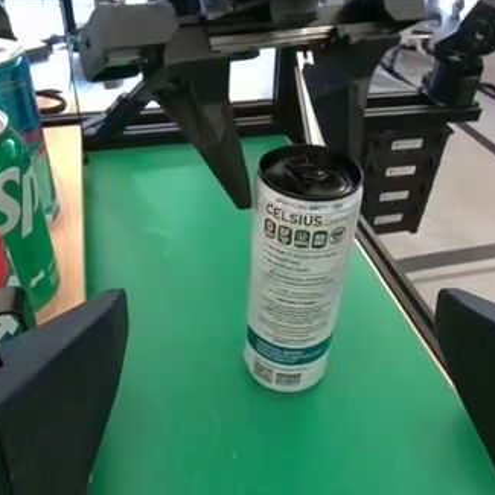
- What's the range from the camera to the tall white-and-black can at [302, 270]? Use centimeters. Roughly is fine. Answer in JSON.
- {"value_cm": 27}
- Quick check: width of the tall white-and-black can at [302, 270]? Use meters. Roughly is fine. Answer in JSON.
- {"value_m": 0.06}
